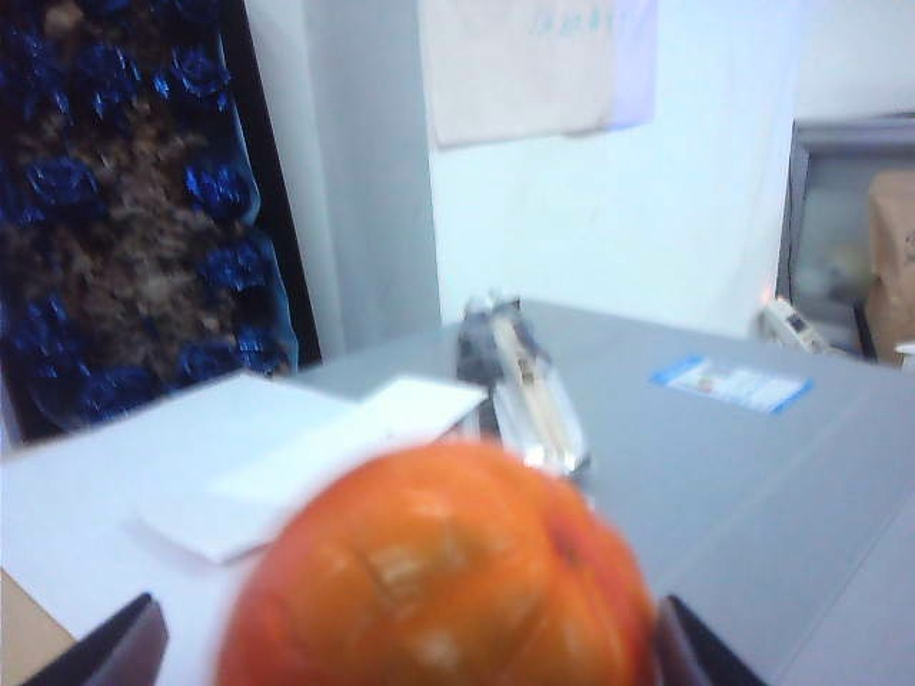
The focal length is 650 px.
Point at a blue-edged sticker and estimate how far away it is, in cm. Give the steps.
Pixel: (745, 386)
Endpoints: (662, 369), (796, 398)
Size in the image = √((796 - 662)² + (398 - 369)²) = 137 px
Actual size ≈ 6.6 cm
Distance = focal length × actual size / size in the image = 650 × 6.6 / 137 = 31.3 cm
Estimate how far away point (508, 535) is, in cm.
9.7
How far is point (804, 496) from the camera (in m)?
0.23
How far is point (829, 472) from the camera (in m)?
0.24
